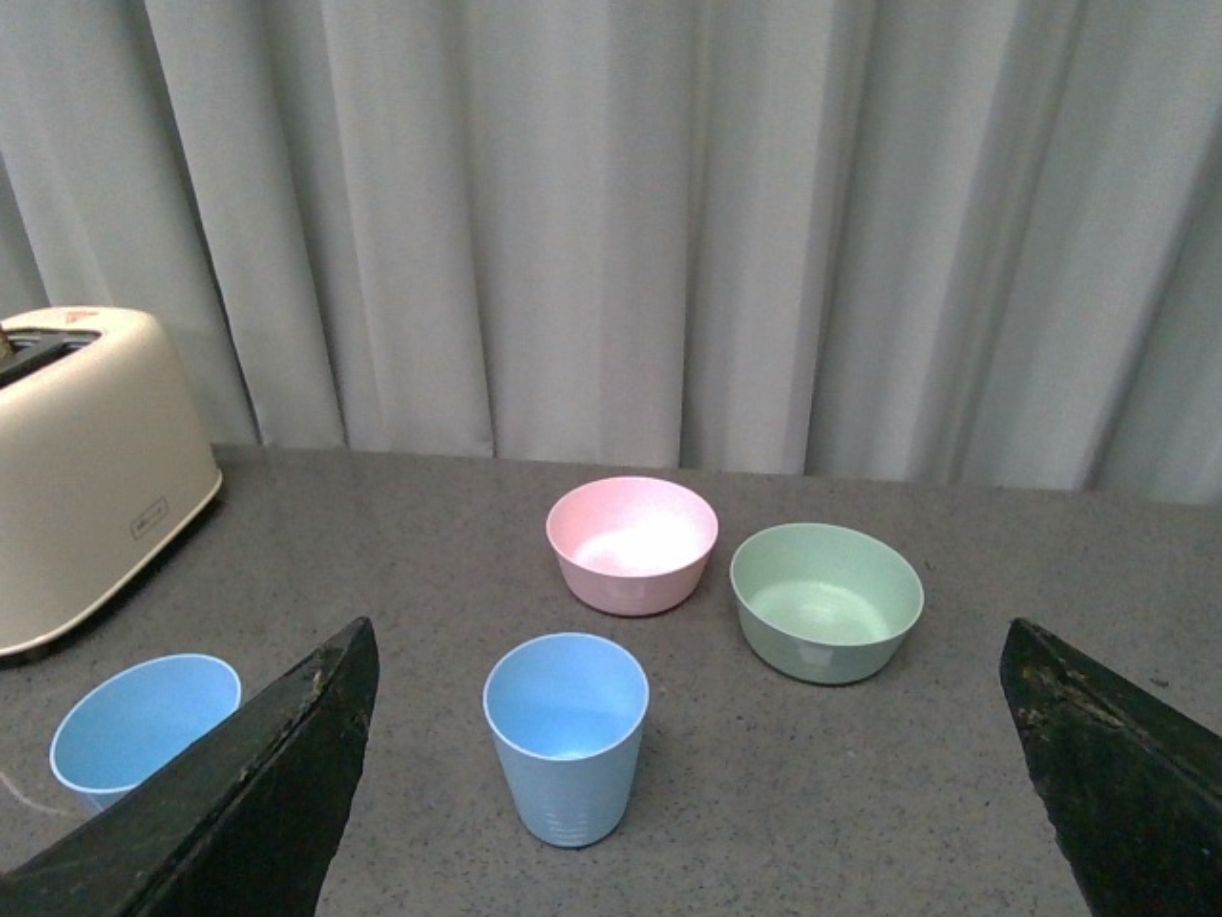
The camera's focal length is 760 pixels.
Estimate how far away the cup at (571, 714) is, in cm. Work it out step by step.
Actual size ≈ 9.8 cm
Opposite edges: (546, 637), (610, 831)
Size in pixels = sqrt((610 - 546)^2 + (831 - 637)^2) = 204 px
Depth = focal length * actual size / size in pixels = 760 * 9.8 / 204 = 36.5 cm
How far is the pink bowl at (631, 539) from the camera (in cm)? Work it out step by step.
Actual size ≈ 11.3 cm
Opposite edges: (552, 546), (711, 546)
Size in pixels = 711 - 552 = 159 px
Depth = focal length * actual size / size in pixels = 760 * 11.3 / 159 = 54.0 cm
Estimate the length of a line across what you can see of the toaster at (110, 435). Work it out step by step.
Actual size ≈ 21.5 cm
Opposite edges: (110, 308), (110, 597)
Size in pixels = 597 - 308 = 289 px
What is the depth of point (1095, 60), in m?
0.53
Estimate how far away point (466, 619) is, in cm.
51.5
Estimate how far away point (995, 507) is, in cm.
63.4
